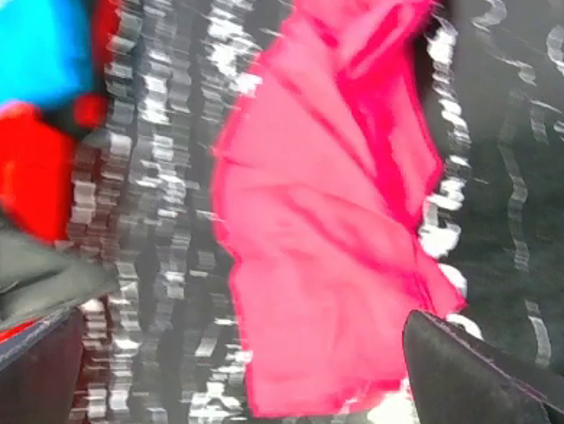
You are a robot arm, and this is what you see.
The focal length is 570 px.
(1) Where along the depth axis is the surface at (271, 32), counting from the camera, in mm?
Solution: 567 mm
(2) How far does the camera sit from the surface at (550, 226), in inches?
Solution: 15.2 in
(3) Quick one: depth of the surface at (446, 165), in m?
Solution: 0.436 m
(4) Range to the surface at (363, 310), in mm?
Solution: 407 mm
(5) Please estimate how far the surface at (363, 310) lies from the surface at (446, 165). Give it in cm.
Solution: 12.6 cm
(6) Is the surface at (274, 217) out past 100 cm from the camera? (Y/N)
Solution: N
